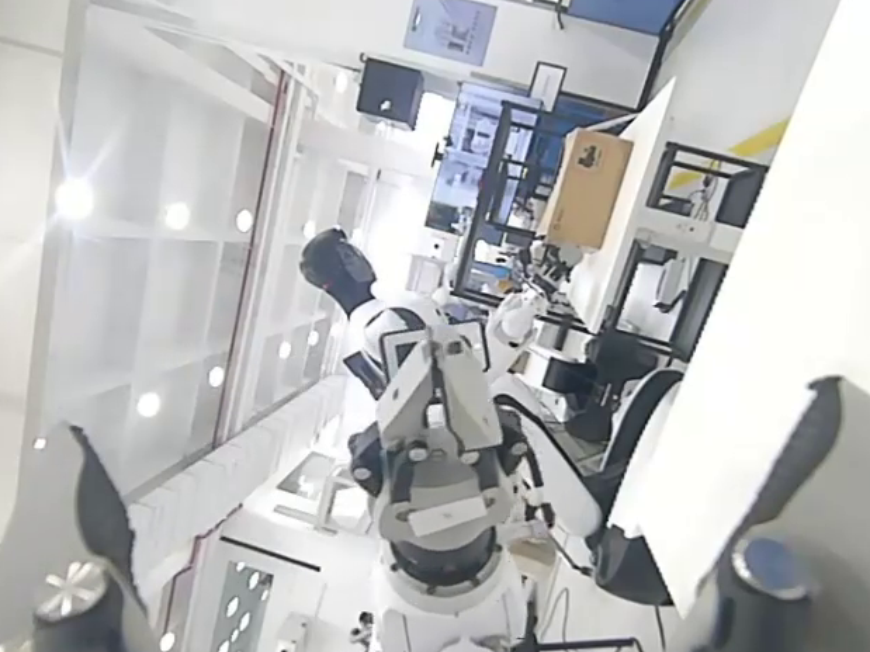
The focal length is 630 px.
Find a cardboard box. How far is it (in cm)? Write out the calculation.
Pixel: (579, 211)
Edge pixels: (570, 245), (603, 132)
Apparent size = √((603 - 570)² + (245 - 132)²) = 118 px
Real size ≈ 32.8 cm
Distance from the camera = focal length · real size / apparent size = 630 · 32.8 / 118 = 175.1 cm
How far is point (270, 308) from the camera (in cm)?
560.8
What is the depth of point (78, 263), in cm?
379.2
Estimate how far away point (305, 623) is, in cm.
505.1
